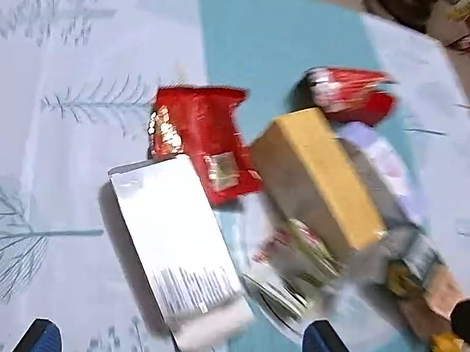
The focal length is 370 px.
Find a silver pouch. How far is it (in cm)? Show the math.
Location: (295, 270)
Opposite edges: (265, 303), (323, 245)
Apparent span = √((323 − 265)² + (303 − 245)²) = 82 px
Real span ≈ 6.8 cm
Distance = focal length × real span / apparent span = 370 × 6.8 / 82 = 30.7 cm
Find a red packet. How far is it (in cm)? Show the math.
Location: (206, 137)
Opposite edges: (149, 152), (242, 140)
Apparent span = √((242 − 149)² + (152 − 140)²) = 94 px
Real span ≈ 8.0 cm
Distance = focal length × real span / apparent span = 370 × 8.0 / 94 = 31.5 cm
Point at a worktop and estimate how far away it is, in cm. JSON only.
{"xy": [0, 95], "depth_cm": 30.2}
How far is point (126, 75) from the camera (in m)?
0.332
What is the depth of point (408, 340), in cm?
32.0
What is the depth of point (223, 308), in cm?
27.6
